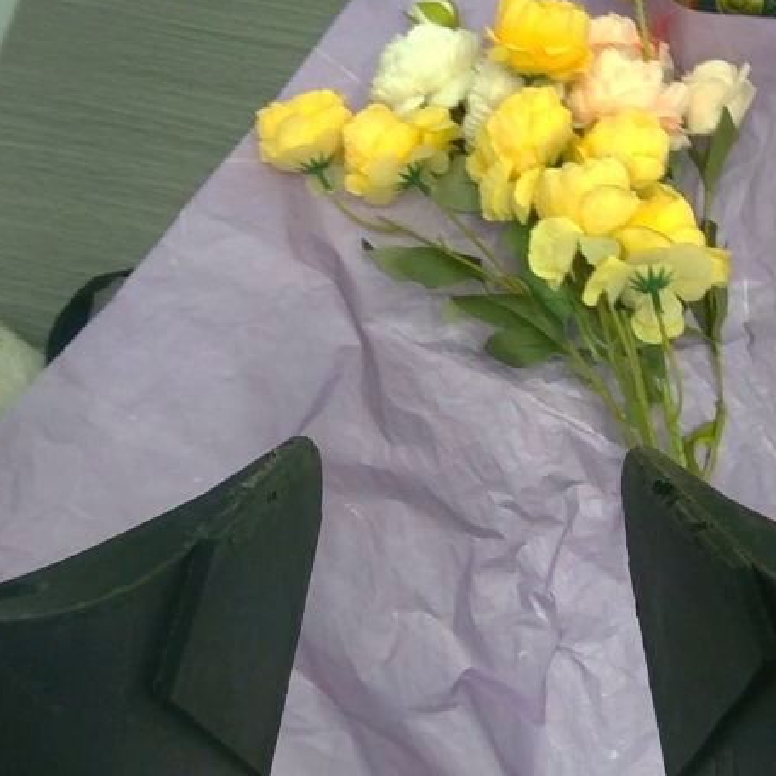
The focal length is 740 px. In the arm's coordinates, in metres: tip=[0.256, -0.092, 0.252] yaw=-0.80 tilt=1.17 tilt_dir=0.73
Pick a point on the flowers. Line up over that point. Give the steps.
Flowers: pixel (559, 145)
Where the gripper would land: (434, 535)
Error right in the image: about 0.055 m
Error up in the image: about 0.180 m
Image right, in the arm's axes = (cos(yaw), sin(yaw)) = (cos(-0.80), sin(-0.80)) = (0.697, -0.717)
Image up, in the arm's axes = (-sin(yaw), cos(yaw)) = (0.717, 0.697)
Move = error right * image right + error up * image up = 0.055 * (0.697, -0.717) + 0.180 * (0.717, 0.697) = (0.167, 0.086) m
Target = tip + move = (0.256, -0.092) + (0.167, 0.086) = (0.423, -0.006) m
Length of the move = sqrt(0.167^2 + 0.086^2) = 0.188 m
Lined up before moving (within 0.02 m)? 0.188 >= 0.02, so no
